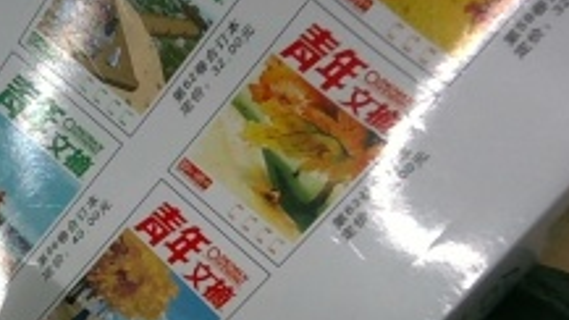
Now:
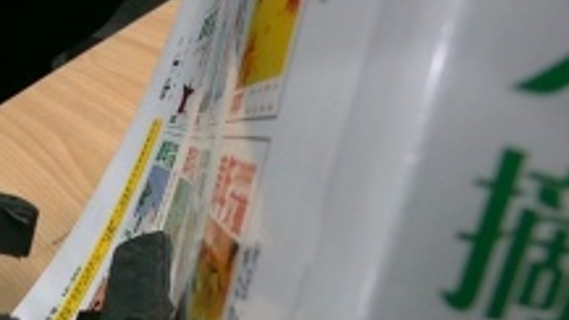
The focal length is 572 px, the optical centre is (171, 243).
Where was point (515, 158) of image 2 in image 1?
moved
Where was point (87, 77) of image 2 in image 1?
out of view
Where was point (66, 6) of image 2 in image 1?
out of view
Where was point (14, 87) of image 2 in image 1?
out of view
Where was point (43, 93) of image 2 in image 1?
out of view
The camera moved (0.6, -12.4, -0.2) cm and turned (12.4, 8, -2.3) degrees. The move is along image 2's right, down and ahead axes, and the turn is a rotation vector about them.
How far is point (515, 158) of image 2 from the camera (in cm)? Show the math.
Match in image 1: it moved, so can't triangulate
Depth ≈ 3.9 cm
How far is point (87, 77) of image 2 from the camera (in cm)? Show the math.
Match in image 1: out of view, so can't triangulate
Depth ≈ 39.3 cm
